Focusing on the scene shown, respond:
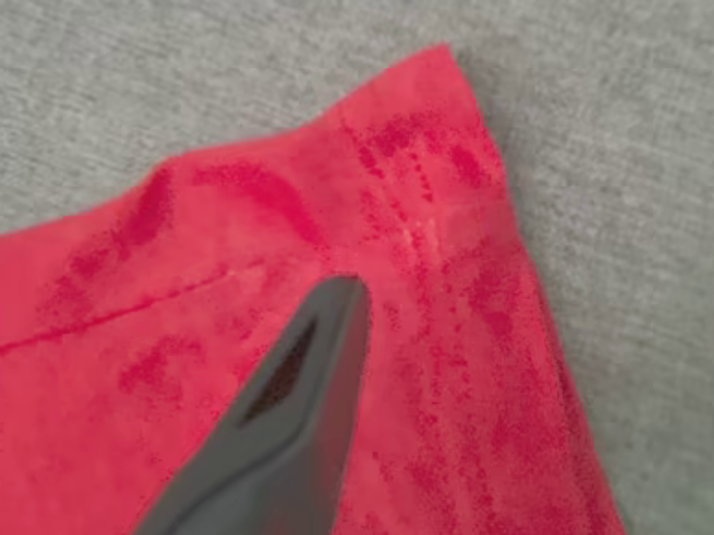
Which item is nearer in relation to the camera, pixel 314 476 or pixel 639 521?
pixel 314 476

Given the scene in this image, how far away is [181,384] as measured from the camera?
14.2 cm

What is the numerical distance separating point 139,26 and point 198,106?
1.7cm

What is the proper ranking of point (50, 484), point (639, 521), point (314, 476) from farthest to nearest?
point (50, 484) → point (639, 521) → point (314, 476)

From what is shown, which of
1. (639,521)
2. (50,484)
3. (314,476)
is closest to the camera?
(314,476)

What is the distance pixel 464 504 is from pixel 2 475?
0.237ft

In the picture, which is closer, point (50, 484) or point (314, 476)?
point (314, 476)

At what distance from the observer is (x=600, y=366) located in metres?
0.124

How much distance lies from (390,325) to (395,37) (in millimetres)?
43

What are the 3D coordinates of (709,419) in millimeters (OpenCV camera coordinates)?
(49, 21, 119)

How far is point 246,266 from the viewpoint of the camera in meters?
0.138

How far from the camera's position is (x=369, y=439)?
13.1 cm

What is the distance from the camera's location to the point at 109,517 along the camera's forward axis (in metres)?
0.144

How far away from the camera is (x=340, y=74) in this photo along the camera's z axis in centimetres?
13.9

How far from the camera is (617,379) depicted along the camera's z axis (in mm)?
123

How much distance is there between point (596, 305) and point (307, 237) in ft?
0.141

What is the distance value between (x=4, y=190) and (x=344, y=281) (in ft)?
0.249

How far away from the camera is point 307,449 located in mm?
85

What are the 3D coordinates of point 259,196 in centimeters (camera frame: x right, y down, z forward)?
(-1.4, -1.1, 13.6)

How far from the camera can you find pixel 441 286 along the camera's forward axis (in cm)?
12.8

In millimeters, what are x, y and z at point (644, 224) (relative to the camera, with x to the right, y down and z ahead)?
(41, -6, 123)

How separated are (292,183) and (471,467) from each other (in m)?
0.048
